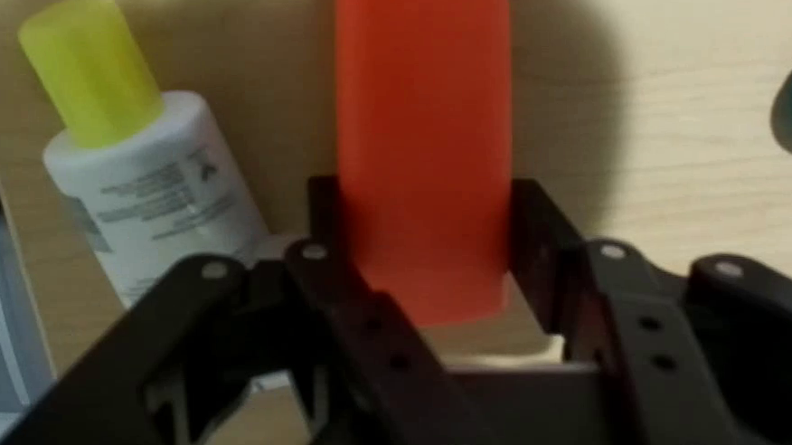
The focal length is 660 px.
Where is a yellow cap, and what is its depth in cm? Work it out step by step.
Pixel: (80, 47)
Edge pixels: (58, 2), (125, 137)
Size in the image = √((125 − 58)² + (137 − 2)²) = 151 px
Actual size ≈ 3.3 cm
Distance = focal length × actual size ÷ size in the image = 660 × 3.3 ÷ 151 = 14.4 cm
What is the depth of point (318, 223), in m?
0.144
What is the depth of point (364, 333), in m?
0.094
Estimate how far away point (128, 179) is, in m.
0.147
